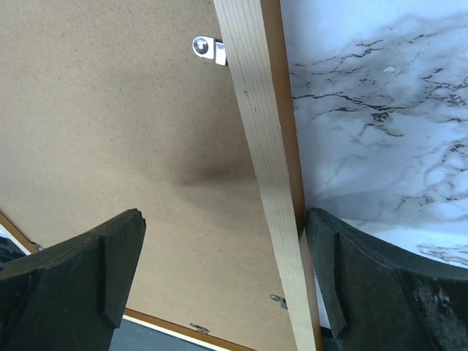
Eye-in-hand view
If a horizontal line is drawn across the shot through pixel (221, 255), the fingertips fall above it.
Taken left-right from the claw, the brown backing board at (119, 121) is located 5.8 centimeters left.
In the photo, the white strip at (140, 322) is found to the left of the gripper.
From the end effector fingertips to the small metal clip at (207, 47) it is 7.9 centimeters.
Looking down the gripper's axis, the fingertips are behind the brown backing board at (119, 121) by 4.4 centimeters.
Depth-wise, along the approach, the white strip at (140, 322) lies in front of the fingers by 1.0 centimeters.
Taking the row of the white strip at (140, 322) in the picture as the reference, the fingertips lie above it.
